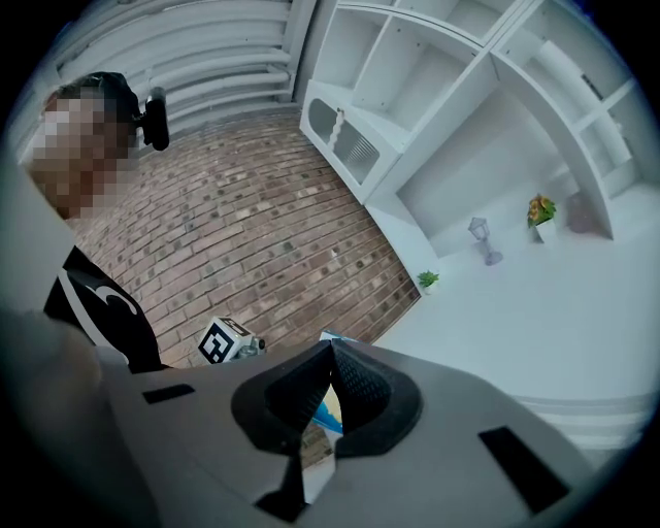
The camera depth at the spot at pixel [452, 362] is 23.8 centimeters.
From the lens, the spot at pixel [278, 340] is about 54.3 centimeters away.
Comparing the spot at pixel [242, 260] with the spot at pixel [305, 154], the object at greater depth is the spot at pixel [305, 154].
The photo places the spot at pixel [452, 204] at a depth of 59.3 centimeters.
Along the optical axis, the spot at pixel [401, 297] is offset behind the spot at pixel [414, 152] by 31.7 centimeters.
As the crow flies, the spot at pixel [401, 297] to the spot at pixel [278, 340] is 61.8 centimeters.
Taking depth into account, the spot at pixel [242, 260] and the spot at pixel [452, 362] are 73.6 centimeters apart.
